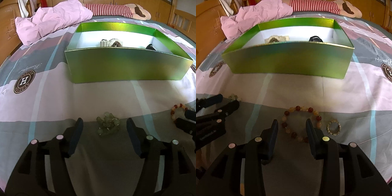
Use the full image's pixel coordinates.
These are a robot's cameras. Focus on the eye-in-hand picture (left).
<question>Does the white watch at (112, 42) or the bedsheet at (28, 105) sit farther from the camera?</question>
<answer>That would be the white watch.</answer>
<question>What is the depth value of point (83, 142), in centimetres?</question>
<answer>11.9 cm or so.</answer>
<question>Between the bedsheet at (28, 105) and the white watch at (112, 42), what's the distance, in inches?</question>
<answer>Estimated: 9.4 in.</answer>
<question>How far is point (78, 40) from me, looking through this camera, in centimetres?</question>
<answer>Maybe 20.5 cm.</answer>
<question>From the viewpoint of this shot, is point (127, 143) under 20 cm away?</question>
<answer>Yep.</answer>
